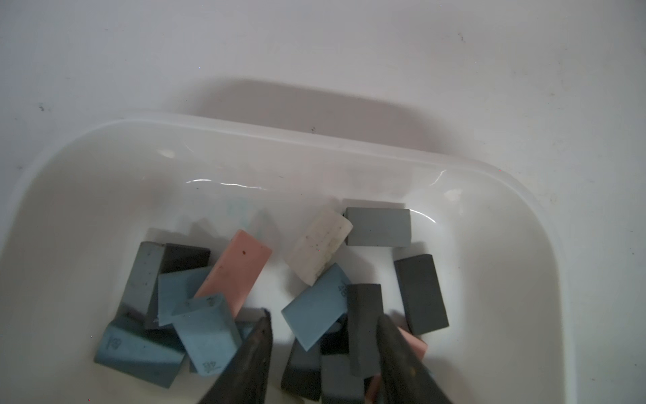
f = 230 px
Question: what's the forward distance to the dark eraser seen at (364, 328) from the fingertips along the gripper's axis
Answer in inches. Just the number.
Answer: 1.1

